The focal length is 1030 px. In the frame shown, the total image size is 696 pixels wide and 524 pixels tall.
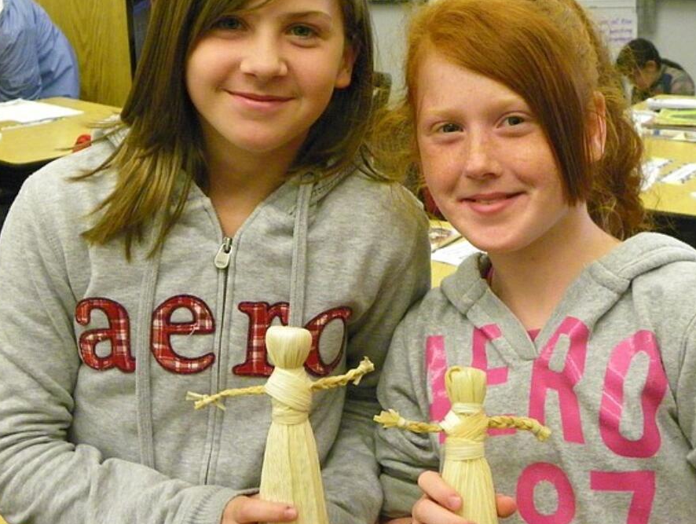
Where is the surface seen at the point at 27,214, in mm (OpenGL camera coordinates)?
(-357, 54, -1168)

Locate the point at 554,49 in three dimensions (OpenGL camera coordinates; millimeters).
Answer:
(214, 220, -1058)

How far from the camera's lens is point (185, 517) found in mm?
1077

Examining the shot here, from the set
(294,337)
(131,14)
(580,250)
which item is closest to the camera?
(294,337)

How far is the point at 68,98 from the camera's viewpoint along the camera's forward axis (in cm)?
491

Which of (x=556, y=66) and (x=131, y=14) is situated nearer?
(x=556, y=66)

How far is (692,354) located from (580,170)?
0.72 feet

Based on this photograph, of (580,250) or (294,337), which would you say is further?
(580,250)

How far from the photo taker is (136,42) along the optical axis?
19.0 feet

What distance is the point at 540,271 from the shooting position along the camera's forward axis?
1.14 m

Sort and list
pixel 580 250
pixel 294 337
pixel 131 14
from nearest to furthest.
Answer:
pixel 294 337 → pixel 580 250 → pixel 131 14

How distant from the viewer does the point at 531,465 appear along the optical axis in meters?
1.08

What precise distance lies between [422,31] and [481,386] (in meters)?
0.41

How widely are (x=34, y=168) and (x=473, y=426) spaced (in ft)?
9.75

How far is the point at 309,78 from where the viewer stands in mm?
1127

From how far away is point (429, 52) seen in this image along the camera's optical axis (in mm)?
1105

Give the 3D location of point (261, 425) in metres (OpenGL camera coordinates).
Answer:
(-0.10, -0.18, -1.15)

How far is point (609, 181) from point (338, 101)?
0.35 meters

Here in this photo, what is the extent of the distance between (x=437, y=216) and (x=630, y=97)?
412mm

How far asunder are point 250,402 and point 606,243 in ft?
1.42

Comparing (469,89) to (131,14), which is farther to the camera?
(131,14)

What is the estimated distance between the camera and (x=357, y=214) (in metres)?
1.20

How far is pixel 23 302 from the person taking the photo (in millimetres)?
1153
